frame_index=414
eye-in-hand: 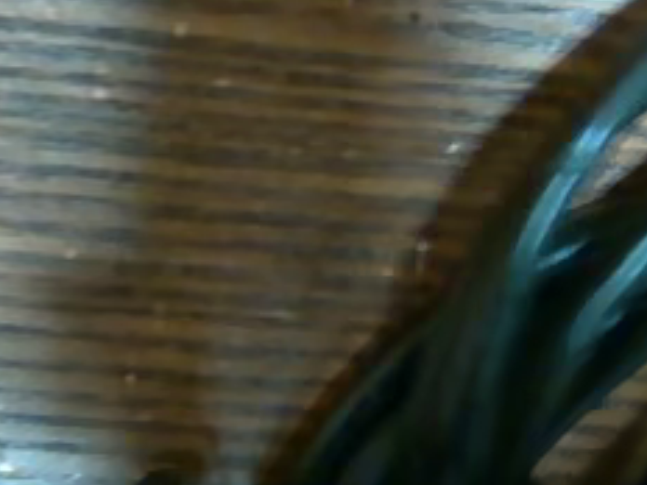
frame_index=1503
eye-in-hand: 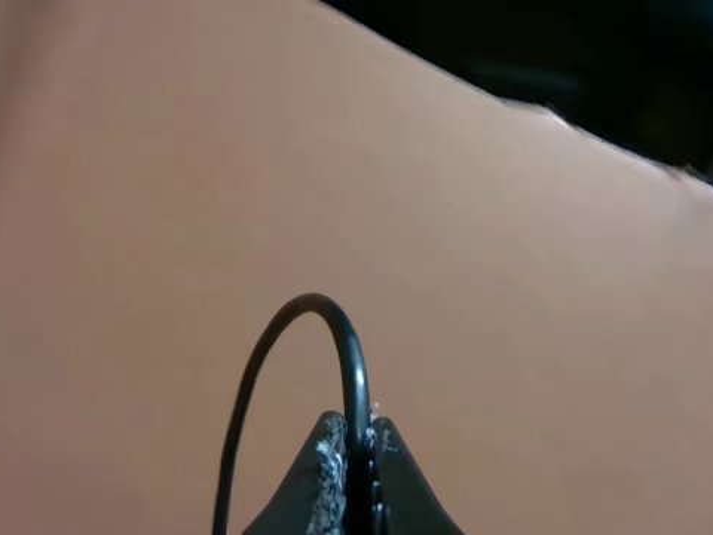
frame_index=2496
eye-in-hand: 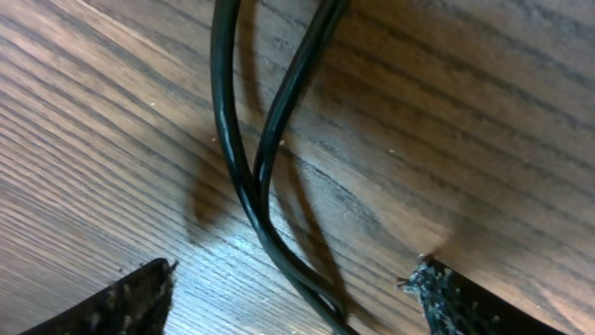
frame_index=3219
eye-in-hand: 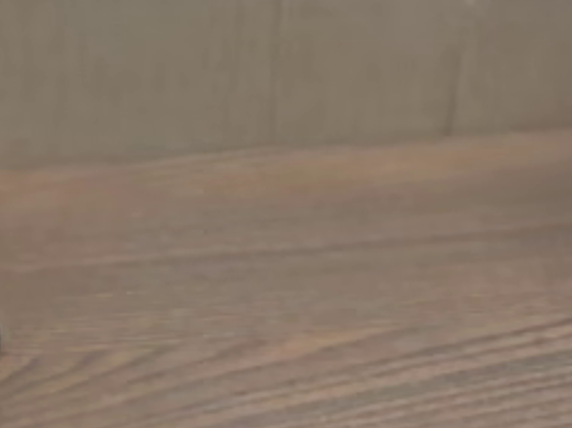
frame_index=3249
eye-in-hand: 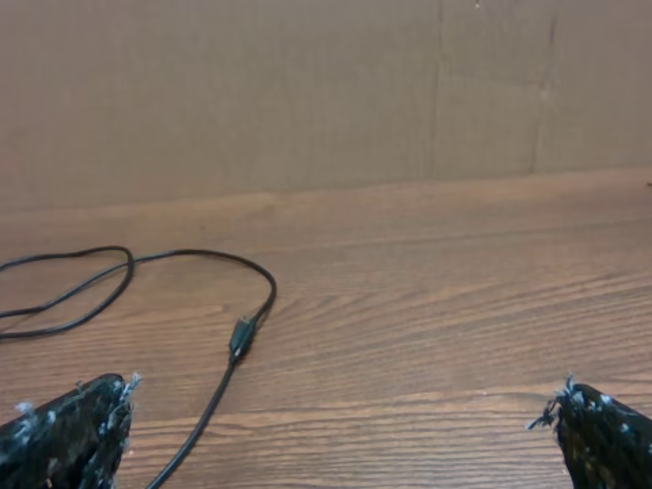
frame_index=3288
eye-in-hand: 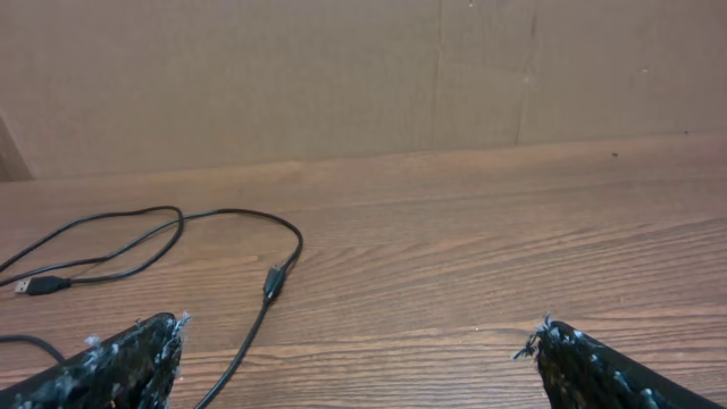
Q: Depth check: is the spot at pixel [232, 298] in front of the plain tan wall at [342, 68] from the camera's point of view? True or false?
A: True.
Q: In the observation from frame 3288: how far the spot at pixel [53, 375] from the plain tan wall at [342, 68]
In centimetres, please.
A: 55.4 cm.
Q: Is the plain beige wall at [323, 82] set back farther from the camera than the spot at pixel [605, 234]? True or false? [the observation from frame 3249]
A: True.
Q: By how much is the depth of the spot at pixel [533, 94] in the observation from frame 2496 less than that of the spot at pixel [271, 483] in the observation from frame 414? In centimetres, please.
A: 3.0 cm.
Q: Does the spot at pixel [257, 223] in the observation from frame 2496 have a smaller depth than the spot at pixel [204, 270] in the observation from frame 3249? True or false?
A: True.
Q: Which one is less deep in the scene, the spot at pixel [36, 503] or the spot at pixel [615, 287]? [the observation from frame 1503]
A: The spot at pixel [615, 287].
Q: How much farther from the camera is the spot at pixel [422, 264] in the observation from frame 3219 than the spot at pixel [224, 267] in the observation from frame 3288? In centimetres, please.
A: 10.4 cm.
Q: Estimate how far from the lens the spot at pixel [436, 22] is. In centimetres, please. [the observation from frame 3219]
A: 64.1 cm.
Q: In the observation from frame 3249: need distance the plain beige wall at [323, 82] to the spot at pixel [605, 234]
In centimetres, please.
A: 37.7 cm.
